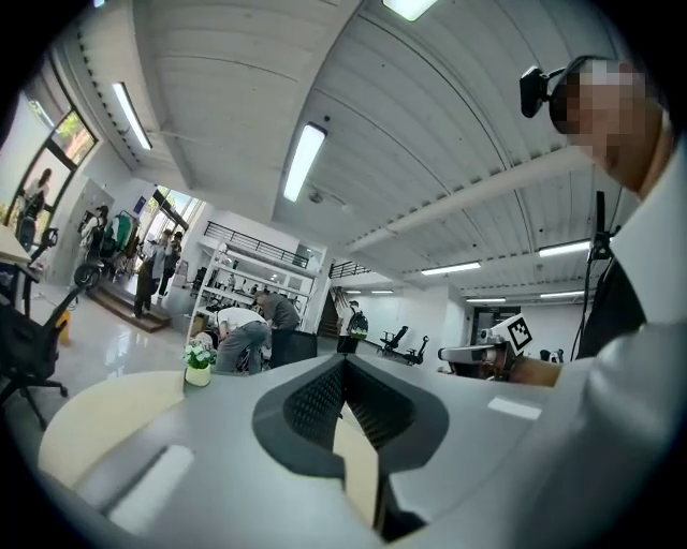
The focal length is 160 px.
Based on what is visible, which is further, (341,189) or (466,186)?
(341,189)

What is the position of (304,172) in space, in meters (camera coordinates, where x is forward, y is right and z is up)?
(1.506, -0.406, 1.050)

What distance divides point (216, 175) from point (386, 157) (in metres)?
2.819

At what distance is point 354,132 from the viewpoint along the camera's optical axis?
4.223ft

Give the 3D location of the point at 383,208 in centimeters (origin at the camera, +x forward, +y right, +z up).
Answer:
(230.8, 61.2, 96.7)

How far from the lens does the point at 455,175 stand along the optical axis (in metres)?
1.387

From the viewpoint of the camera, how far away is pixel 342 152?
5.104ft

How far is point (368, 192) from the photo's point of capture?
207.9 cm

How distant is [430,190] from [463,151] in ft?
2.039

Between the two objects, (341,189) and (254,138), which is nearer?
(254,138)

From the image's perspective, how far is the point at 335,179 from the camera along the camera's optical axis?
6.522 feet

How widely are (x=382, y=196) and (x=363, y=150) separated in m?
0.733

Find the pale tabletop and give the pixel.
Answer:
(108, 413)

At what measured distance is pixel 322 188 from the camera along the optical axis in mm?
2206

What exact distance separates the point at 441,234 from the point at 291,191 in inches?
95.30

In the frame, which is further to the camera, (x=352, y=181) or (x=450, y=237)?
(x=450, y=237)

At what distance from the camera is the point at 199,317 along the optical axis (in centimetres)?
193.7

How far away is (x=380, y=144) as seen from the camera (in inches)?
53.05
